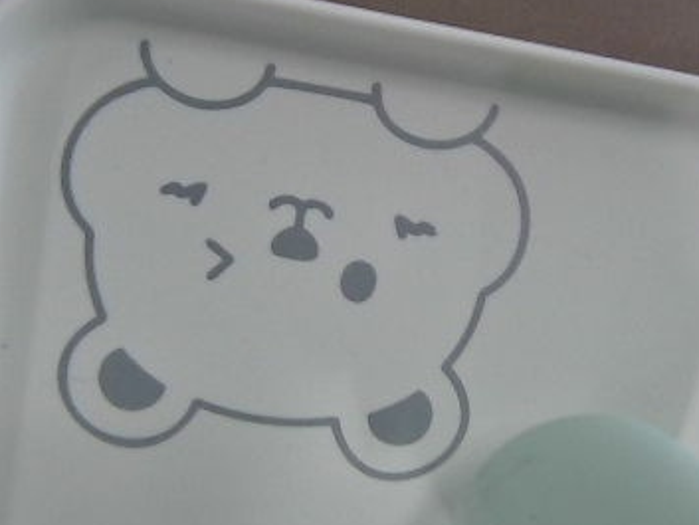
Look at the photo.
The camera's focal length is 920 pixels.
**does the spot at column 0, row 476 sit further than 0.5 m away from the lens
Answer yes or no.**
No

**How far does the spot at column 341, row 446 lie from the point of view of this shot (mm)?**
215 mm

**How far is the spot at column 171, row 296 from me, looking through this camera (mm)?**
204 mm

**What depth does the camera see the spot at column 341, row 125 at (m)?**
0.199 m

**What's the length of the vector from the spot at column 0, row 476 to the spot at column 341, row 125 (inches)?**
4.3 in

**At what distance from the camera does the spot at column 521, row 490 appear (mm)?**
190 mm

